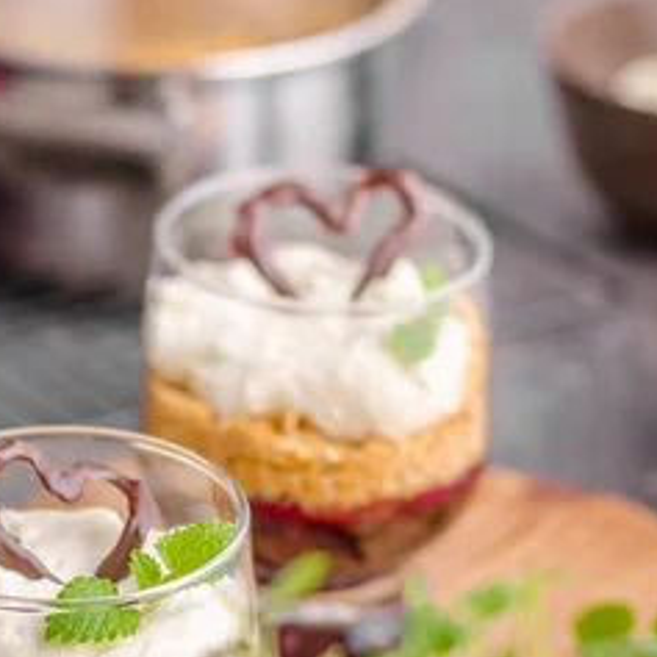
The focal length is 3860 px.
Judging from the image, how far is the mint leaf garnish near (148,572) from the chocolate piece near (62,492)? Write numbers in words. Three centimetres
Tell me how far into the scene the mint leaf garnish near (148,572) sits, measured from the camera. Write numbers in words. Sixty-seven centimetres
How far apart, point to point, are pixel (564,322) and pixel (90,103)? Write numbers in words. Thirteen centimetres
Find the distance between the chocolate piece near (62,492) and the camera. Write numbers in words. Sixty-nine centimetres
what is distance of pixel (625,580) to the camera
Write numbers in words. Eighty-three centimetres
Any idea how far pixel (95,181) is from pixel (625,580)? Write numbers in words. Nineteen centimetres
